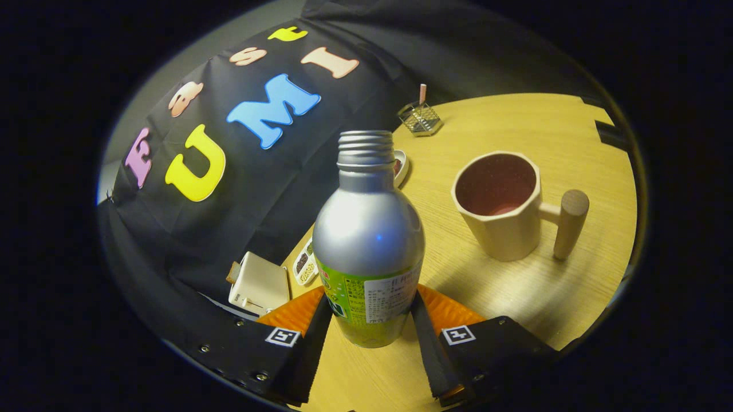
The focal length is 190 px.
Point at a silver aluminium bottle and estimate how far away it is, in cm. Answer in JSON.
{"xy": [367, 230], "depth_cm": 8.2}
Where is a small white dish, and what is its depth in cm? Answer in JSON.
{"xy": [401, 155], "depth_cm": 40.7}
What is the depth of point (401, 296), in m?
0.10
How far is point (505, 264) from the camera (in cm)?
13.8
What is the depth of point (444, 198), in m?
0.26
